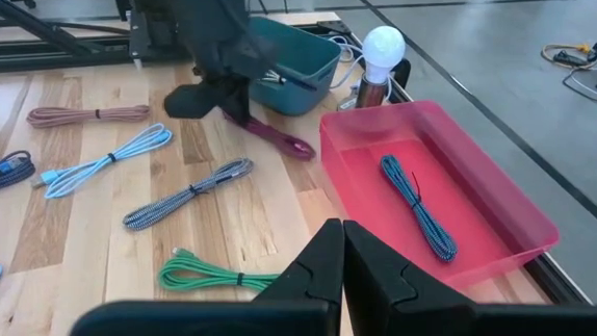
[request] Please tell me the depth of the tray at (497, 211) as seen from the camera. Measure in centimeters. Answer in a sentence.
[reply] The range from the camera to the tray at (497, 211) is 40.0 centimeters.
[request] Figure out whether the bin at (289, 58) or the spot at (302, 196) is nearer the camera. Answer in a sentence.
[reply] Weighing the spot at (302, 196) against the bin at (289, 58) for camera distance, the nearer is the spot at (302, 196).
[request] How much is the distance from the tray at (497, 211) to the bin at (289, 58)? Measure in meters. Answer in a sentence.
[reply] The distance from the tray at (497, 211) to the bin at (289, 58) is 0.429 meters.
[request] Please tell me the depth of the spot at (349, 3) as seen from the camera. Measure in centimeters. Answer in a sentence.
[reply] The distance from the camera to the spot at (349, 3) is 335.6 centimeters.
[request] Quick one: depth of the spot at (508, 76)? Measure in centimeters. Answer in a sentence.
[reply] The spot at (508, 76) lies at roughly 256.0 centimeters from the camera.
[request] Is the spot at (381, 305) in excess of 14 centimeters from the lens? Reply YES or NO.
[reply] NO
